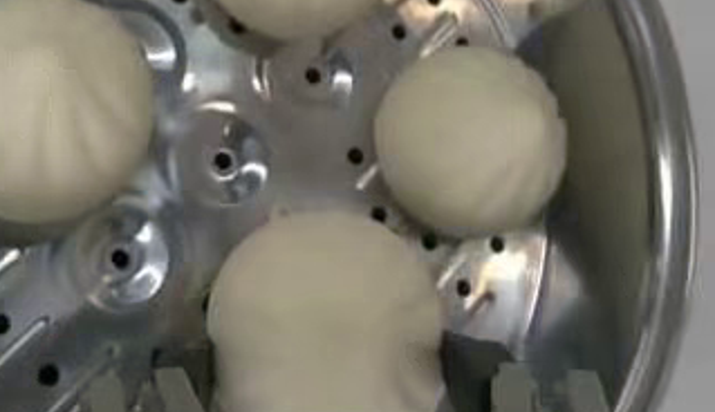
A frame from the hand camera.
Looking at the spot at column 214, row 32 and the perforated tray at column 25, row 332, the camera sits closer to the perforated tray at column 25, row 332.
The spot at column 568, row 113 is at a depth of two hundred ninety-five millimetres.
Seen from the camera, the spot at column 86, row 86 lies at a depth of two hundred six millimetres.
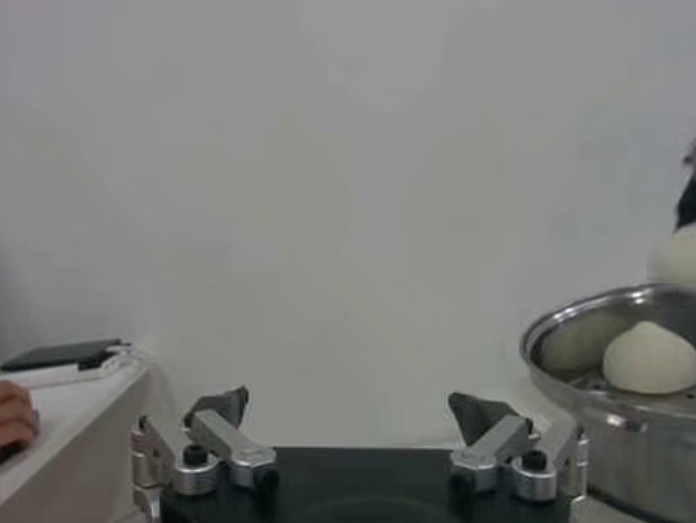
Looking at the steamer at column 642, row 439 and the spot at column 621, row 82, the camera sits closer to the steamer at column 642, row 439.
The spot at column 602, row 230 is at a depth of six hundred sixty millimetres.
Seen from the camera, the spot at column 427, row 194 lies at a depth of six hundred seventy millimetres.
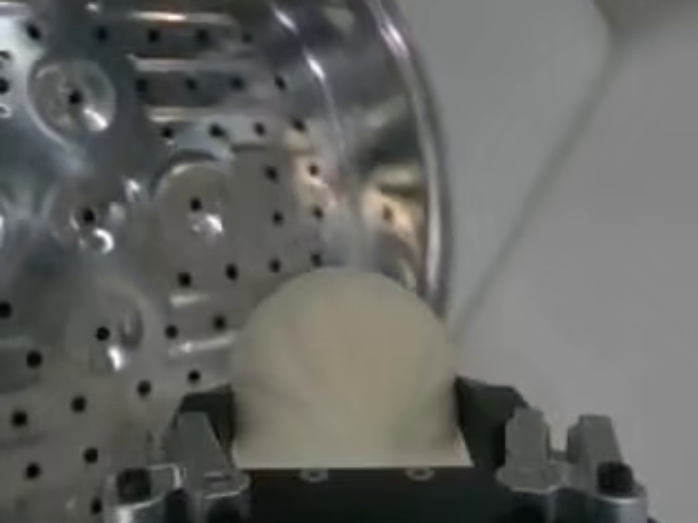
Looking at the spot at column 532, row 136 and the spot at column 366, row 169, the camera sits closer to the spot at column 366, row 169.
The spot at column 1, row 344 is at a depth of two hundred ninety-four millimetres.
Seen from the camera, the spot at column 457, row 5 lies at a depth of six hundred thirty-four millimetres.
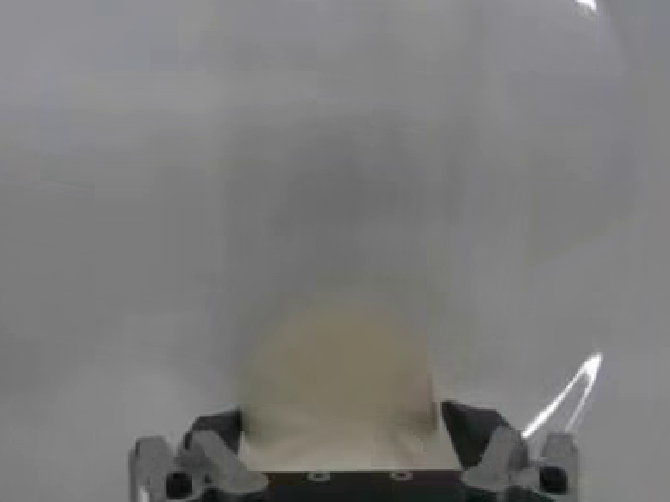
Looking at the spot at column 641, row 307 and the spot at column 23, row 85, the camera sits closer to the spot at column 23, row 85.
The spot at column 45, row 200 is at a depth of two hundred eight millimetres.
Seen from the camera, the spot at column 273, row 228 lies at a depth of two hundred thirty millimetres.
